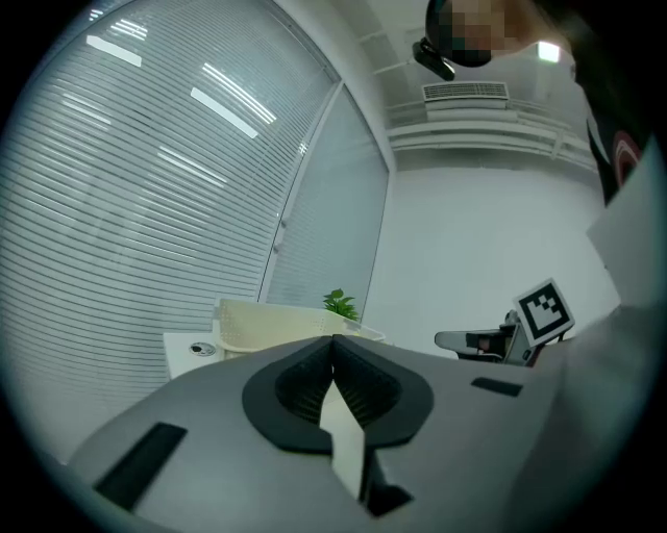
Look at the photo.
Prompt: I want to know how far the point at <233, 208> is from the camera. Report lengths in cm.
Response: Roughly 44.6 centimeters

Prompt: what is distance of the point at <231, 230> to the camera
Report lengths in cm.
Response: Roughly 45.2 centimeters

Prompt: closer one? the point at <254, 213> / the point at <462, 328>
Response: The point at <254, 213>

Prompt: Let me know the depth of the point at <447, 292>. Report lengths in cm.
Response: Roughly 120.9 centimeters

